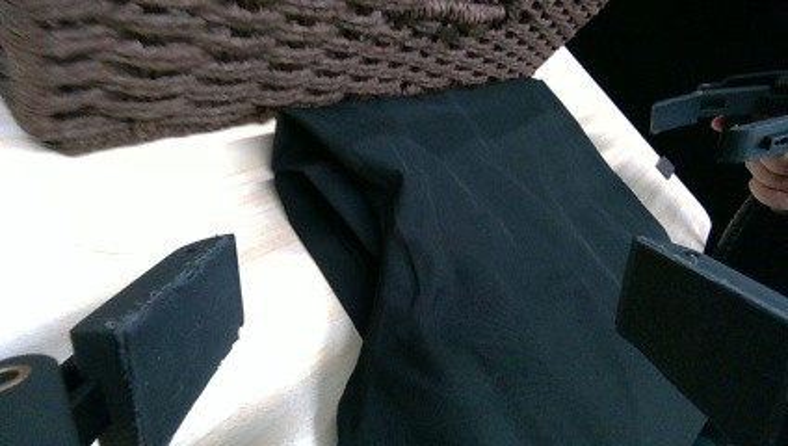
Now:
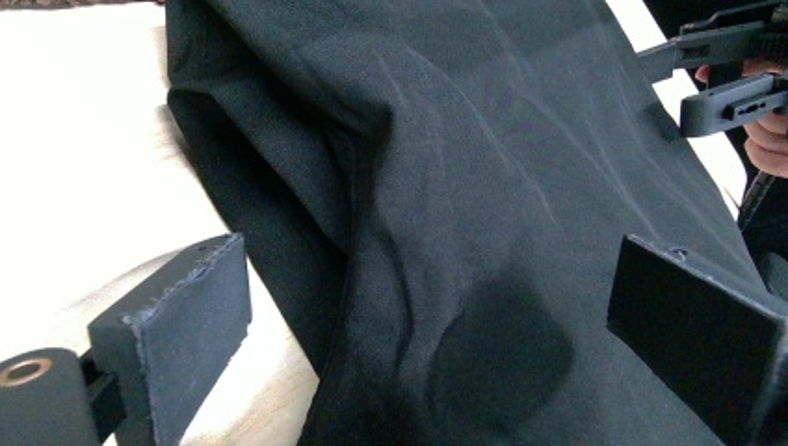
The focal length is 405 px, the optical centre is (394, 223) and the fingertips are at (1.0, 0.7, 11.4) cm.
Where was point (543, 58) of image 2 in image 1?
[506, 138]
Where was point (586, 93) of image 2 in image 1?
[541, 161]
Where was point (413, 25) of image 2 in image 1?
[413, 126]
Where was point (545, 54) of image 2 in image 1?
[508, 135]
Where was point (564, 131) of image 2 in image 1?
[521, 186]
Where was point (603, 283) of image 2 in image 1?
[552, 284]
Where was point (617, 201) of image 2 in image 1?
[564, 234]
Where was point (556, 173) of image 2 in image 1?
[518, 215]
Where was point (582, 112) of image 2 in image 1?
[537, 173]
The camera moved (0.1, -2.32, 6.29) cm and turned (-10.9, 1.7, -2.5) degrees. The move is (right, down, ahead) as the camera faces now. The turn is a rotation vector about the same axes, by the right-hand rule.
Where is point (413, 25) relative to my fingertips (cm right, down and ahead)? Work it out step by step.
In image 1: (413, 126)
Lens distortion: small, but the point shifts too little to triangulate reliably
Depth ~ 13.5 cm
Right of the camera = (x - centre x) * depth / focal length = (413 - 394) * 13.5 / 405 = 0.6 cm
Down from the camera = (y - centre y) * depth / focal length = (25 - 223) * 13.5 / 405 = -6.6 cm
From the fingertips = (right, down, depth) - fingertips = (0.6, -6.6, 13.5) - (1.0, 0.7, 11.4) = (-0.4, -7.3, 2.1) cm
Between the fingers? no
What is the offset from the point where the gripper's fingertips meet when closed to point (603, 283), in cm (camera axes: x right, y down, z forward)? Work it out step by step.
In image 1: (552, 284)
Lens distortion: small
With the camera's turn undone = (552, 284) rotated by (10.9, -1.7, 2.5) degrees = (535, 213)
Parallax in y = 213 - 283 = -70 px
Pixels from centre = 213 - 223 = -10 px
Depth = (focal length * move down - pixels from centre * move ahead) / parallax = (405 * (-2.32) - (-10) * 6.29) / (-70) = (-939.6 - (-62.9)) / (-70) = -876.7 / (-70) = 12.5 cm
Right of the camera = (x - centre x) * depth / focal length = (603 - 394) * 12.5 / 405 = 6.5 cm
Down from the camera = (y - centre y) * depth / focal length = (283 - 223) * 12.5 / 405 = 1.9 cm
From the fingertips = (right, down, depth) - fingertips = (6.5, 1.9, 12.5) - (1.0, 0.7, 11.4) = (5.5, 1.2, 1.1) cm
Between the fingers? no
